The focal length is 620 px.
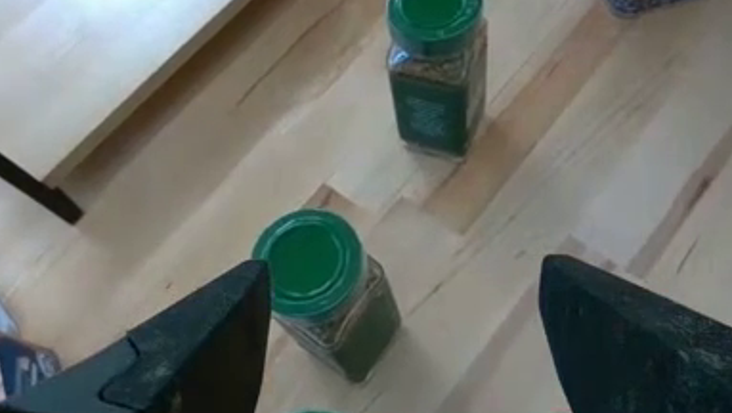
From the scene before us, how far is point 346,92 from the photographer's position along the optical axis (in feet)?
1.32

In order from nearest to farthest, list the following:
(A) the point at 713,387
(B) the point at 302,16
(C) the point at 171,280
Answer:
1. (A) the point at 713,387
2. (C) the point at 171,280
3. (B) the point at 302,16

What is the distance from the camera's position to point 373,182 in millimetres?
372

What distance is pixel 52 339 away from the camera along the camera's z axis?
35.9 cm

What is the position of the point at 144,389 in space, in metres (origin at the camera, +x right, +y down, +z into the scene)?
(-0.022, 0.018, 0.062)

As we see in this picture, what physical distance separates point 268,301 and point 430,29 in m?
0.20

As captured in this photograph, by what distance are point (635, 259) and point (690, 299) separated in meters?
0.03

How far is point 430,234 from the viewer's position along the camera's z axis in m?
0.35

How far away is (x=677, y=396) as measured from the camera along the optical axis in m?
0.07

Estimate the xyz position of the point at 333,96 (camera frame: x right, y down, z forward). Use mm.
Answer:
(-22, -72, 404)

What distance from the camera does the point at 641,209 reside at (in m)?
0.34

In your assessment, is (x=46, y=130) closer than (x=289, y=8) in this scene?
Yes

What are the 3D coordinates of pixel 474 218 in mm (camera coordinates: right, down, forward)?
(61, 7, 352)

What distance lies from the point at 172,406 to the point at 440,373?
0.878ft

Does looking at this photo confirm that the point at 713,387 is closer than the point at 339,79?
Yes

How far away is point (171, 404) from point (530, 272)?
0.29 meters

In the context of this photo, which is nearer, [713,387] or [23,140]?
[713,387]

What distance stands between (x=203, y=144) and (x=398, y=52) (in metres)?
0.16

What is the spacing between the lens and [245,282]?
94 mm

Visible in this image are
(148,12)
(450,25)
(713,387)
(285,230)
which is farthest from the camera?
(148,12)

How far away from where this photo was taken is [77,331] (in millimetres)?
359

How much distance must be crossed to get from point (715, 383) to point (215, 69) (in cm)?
40.9

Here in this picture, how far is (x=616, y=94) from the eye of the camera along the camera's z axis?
0.37 m
